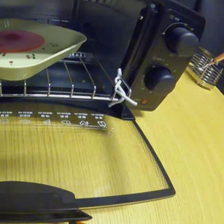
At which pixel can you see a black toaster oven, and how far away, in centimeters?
[160,51], 19.7 centimeters

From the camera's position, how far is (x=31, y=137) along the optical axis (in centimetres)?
19.6

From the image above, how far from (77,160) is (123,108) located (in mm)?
101

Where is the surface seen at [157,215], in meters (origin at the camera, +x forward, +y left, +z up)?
(0.193, -0.065, -0.123)

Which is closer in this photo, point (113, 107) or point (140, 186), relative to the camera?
point (140, 186)

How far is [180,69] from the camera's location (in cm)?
22.8

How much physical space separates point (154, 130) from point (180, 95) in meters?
0.177

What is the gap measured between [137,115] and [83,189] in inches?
6.77

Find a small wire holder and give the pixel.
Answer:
(205, 69)

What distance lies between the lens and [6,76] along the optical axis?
141 millimetres

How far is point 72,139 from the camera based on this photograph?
21.5 centimetres

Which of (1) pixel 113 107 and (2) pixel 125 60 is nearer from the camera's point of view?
(2) pixel 125 60

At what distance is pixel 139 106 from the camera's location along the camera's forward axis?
0.868 ft

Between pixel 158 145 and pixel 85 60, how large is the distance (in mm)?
167

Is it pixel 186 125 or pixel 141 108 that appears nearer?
pixel 141 108

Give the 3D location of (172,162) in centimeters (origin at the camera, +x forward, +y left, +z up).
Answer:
(26.5, -9.1, -7.3)

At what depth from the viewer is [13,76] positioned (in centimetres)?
14.3

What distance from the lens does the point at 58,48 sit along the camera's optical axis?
7.36 inches

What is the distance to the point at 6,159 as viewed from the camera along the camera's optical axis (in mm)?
167
